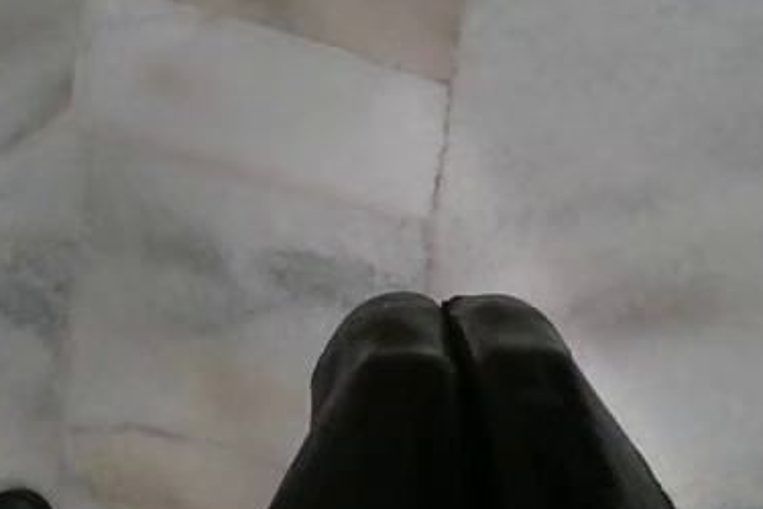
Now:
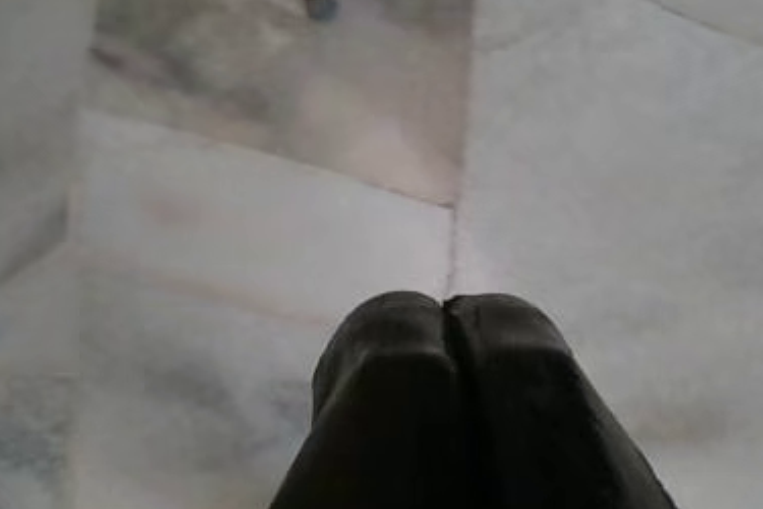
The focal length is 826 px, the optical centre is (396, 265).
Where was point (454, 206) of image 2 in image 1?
[450, 82]
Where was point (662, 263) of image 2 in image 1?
[658, 143]
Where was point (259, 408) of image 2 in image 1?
[252, 275]
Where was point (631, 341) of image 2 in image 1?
[625, 220]
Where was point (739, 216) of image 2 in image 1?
[739, 98]
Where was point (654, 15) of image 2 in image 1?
out of view
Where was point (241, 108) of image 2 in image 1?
out of view
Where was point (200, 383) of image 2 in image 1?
[196, 250]
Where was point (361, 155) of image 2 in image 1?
[358, 31]
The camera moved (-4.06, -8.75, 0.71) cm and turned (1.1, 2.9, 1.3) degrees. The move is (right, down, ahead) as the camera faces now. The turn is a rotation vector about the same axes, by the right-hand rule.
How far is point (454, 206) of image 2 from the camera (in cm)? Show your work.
In image 1: (450, 82)
Lens distortion: small
Without the rotation = (450, 82) rotated by (-1.1, -2.9, -1.3) degrees = (404, 98)
Shift in y = 98 − 206 = -108 px
Pixels from centre = 98 − 265 = -167 px
Depth = (focal length × move down − pixels from centre × move ahead) / shift = (826 × (-8.75) − (-167) × 0.71) / (-108) = (-7227.5 − (-118.57)) / (-108) = -7108.93 / (-108) = 65.8 cm
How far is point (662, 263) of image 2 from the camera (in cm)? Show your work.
In image 1: (658, 143)
Lens distortion: small
Without the rotation = (658, 143) rotated by (-1.1, -2.9, -1.3) degrees = (609, 155)
Shift in y = 155 − 263 = -108 px
Pixels from centre = 155 − 265 = -110 px
Depth = (focal length × move down − pixels from centre × move ahead) / shift = (826 × (-8.75) − (-110) × 0.71) / (-108) = (-7227.5 − (-78.1)) / (-108) = -7149.4 / (-108) = 66.2 cm
